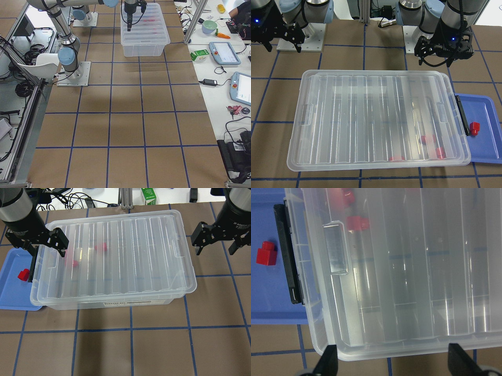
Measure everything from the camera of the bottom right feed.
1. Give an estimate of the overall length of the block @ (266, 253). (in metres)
Approx. 0.059m
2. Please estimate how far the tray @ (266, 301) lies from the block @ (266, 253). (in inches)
Approx. 5.2in
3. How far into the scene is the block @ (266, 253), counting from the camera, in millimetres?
Approx. 438mm
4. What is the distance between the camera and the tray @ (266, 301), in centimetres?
Approx. 48.5cm
